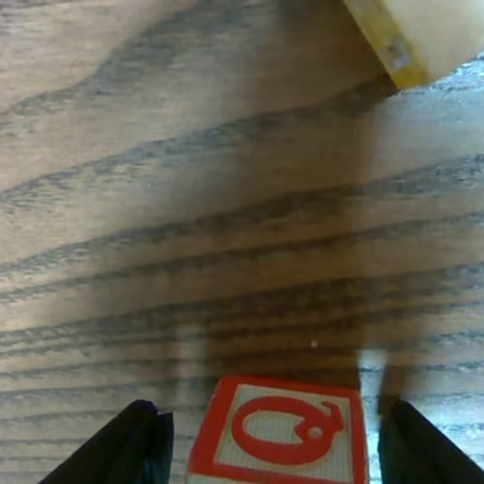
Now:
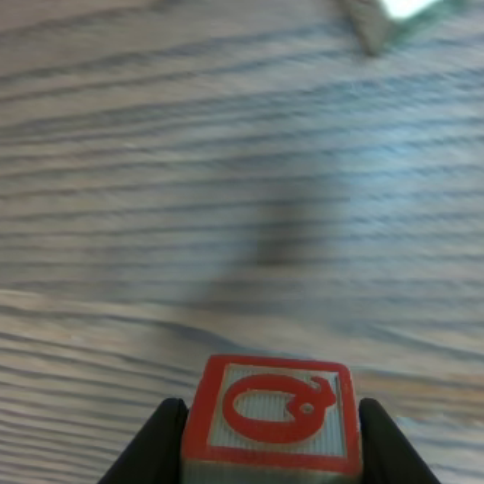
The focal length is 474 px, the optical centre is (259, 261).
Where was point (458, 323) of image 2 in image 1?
out of view
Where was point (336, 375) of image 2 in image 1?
on the gripper
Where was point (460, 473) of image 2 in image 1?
out of view
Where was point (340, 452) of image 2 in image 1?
on the gripper
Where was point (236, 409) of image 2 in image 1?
on the gripper
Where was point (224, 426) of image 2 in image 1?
on the gripper
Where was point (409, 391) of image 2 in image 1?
out of view
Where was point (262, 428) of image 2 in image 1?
on the gripper
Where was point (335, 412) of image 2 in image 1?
on the gripper
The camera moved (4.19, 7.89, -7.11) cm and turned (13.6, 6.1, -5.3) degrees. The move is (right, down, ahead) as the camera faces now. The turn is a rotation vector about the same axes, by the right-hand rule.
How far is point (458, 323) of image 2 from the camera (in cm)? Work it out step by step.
Match in image 1: out of view, so can't triangulate
Estimated depth ≈ 15.9 cm
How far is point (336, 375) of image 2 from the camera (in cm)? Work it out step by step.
Match in image 1: it moves with the camera, so can't triangulate
Estimated depth ≈ 9.0 cm
